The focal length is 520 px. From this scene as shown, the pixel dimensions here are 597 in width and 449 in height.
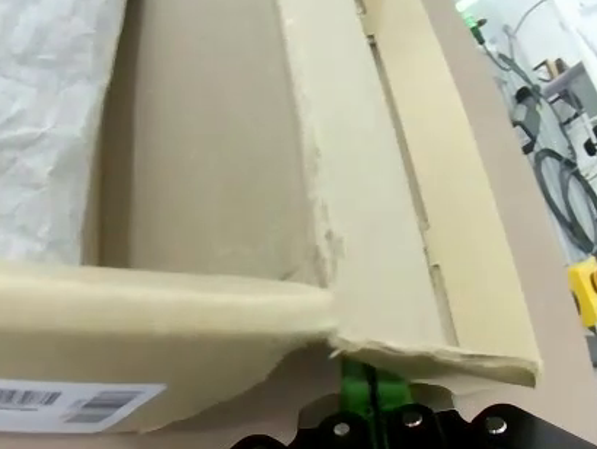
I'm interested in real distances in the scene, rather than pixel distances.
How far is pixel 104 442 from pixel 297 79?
0.411 feet

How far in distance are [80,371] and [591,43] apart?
1.177 meters

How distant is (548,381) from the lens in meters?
0.309

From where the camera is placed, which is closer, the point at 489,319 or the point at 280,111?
the point at 280,111

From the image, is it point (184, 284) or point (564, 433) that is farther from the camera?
point (564, 433)

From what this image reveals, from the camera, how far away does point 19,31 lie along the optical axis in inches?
4.58

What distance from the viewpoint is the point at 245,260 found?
0.094m

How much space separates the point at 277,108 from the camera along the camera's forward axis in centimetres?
9.4

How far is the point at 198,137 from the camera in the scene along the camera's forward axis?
0.119 m

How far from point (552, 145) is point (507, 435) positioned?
80.8cm

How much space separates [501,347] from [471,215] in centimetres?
7.4

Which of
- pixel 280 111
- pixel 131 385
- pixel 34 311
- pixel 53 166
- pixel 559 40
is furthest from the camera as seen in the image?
pixel 559 40

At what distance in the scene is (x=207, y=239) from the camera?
0.108 metres

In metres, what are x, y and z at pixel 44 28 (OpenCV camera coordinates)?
(-0.068, -0.053, 0.124)

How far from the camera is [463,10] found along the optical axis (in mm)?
679

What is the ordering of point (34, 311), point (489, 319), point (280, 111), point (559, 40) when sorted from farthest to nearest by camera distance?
point (559, 40), point (489, 319), point (280, 111), point (34, 311)

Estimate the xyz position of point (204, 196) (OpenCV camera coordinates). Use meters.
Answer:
(-0.020, -0.006, 0.112)

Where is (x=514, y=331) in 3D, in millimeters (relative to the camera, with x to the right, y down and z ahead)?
(111, 54, 250)

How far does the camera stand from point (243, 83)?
10.6 centimetres

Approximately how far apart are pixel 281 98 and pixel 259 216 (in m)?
0.022

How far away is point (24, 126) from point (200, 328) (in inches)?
3.19

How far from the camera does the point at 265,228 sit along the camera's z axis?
90 millimetres

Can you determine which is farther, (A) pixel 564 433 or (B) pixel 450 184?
(B) pixel 450 184
